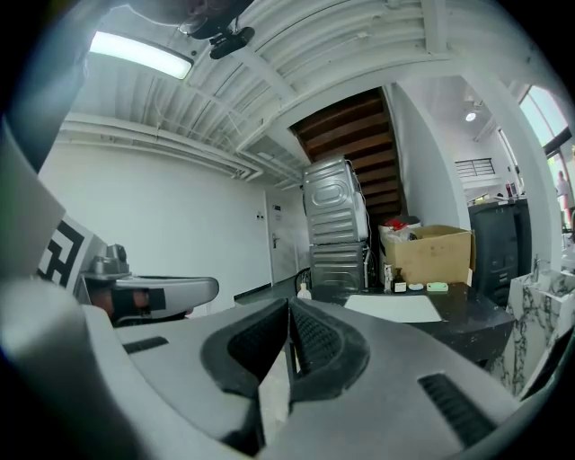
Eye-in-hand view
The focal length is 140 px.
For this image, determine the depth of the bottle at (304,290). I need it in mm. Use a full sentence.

The bottle at (304,290) lies at roughly 719 millimetres from the camera.

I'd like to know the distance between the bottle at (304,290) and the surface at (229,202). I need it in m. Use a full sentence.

The surface at (229,202) lies at a distance from the bottle at (304,290) of about 2.03 metres.

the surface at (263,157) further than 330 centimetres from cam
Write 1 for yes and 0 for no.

0

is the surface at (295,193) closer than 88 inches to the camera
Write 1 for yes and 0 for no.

0

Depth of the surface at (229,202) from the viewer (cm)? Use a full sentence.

Seen from the camera, the surface at (229,202) lies at a depth of 220 centimetres.

